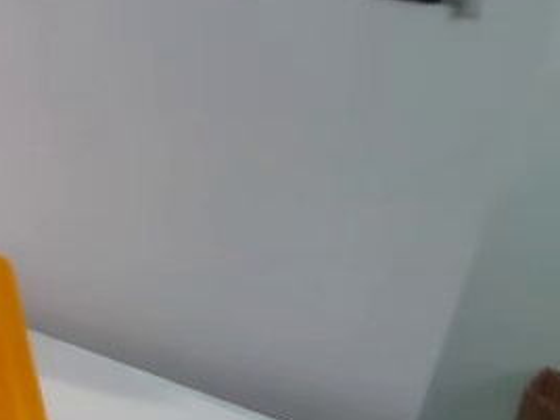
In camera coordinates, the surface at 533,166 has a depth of 98.3 in.
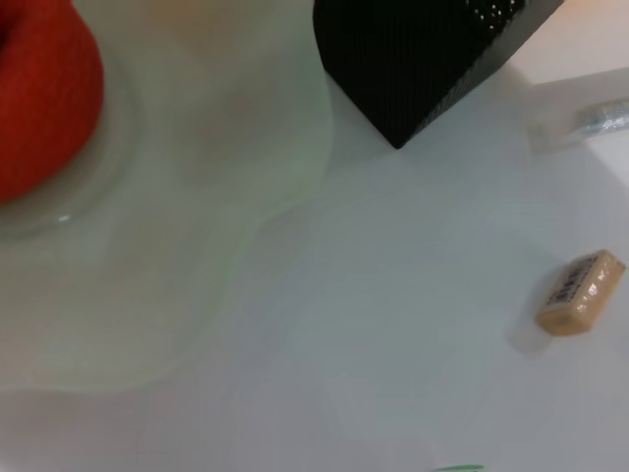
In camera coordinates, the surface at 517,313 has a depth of 9.4 in.
